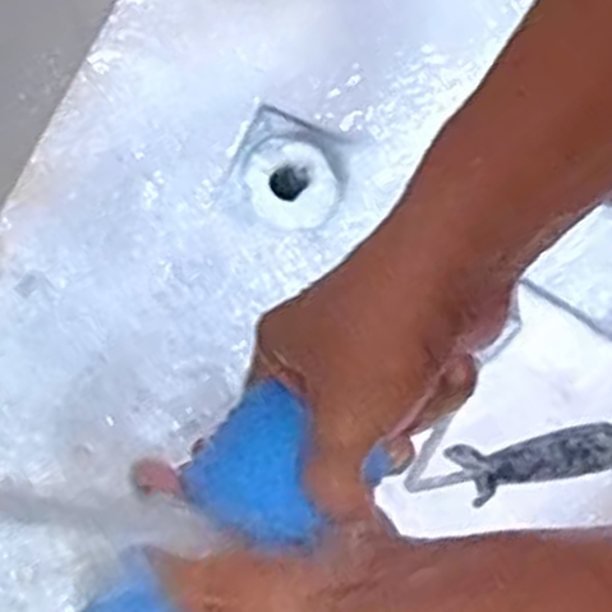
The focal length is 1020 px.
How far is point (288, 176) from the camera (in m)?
0.932
